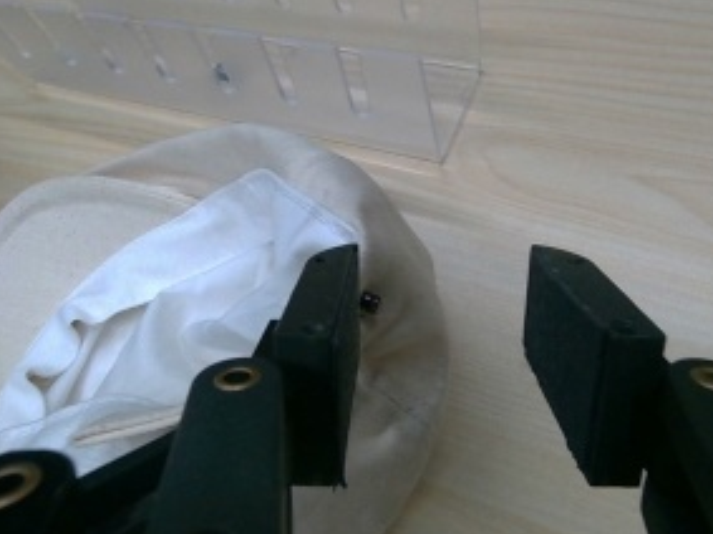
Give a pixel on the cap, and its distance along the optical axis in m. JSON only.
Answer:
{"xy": [253, 227], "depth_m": 0.224}

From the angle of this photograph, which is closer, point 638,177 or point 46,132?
point 638,177

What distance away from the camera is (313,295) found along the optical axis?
8.7 cm

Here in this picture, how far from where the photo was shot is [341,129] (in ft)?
0.88

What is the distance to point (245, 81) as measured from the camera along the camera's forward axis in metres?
0.26

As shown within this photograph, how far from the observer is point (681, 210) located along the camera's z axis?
216 millimetres

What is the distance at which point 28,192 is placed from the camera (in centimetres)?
30.9

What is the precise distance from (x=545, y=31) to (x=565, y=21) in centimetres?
1.2

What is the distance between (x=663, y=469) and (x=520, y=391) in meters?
0.14

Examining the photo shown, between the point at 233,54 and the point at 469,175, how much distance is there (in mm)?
120

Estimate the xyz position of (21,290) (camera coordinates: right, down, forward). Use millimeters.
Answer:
(-166, 12, 285)

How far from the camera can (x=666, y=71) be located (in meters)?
0.25

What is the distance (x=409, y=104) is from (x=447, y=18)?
0.07m

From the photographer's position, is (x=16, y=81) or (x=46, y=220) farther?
(x=16, y=81)

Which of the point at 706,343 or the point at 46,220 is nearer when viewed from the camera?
the point at 706,343

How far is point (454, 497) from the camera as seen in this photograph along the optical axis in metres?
0.19

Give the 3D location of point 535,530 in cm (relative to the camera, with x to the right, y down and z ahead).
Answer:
(6.0, 8.8, 18.1)

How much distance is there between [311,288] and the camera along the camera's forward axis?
0.294 feet
